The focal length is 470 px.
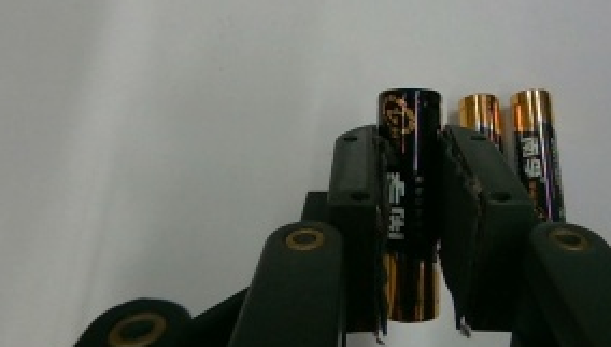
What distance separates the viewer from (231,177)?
0.171 metres

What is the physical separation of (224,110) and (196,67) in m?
0.021

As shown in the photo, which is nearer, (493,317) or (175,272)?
(493,317)

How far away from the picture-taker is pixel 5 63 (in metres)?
0.193

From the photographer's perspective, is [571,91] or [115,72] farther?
[115,72]

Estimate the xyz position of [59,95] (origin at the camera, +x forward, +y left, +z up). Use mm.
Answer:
(187, 92, 29)

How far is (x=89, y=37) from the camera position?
19.2cm

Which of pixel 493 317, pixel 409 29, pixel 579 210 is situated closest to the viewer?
pixel 493 317

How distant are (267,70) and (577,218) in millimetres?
124

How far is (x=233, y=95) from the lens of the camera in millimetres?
178

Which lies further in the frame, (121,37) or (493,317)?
(121,37)

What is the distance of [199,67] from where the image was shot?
7.21 inches

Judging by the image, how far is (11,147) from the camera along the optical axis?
0.184 meters

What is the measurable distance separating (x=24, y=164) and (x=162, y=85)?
0.182ft

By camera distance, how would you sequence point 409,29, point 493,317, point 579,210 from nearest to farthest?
point 493,317 < point 579,210 < point 409,29

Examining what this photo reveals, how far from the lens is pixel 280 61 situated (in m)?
0.180

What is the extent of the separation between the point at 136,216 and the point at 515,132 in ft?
0.441

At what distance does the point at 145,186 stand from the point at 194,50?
55 millimetres

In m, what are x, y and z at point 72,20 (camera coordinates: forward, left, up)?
(0.195, 0.091, 0.061)

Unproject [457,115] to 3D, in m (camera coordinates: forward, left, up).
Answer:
(0.165, -0.056, 0.021)

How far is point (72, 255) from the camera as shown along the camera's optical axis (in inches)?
6.73

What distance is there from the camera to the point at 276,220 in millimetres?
165
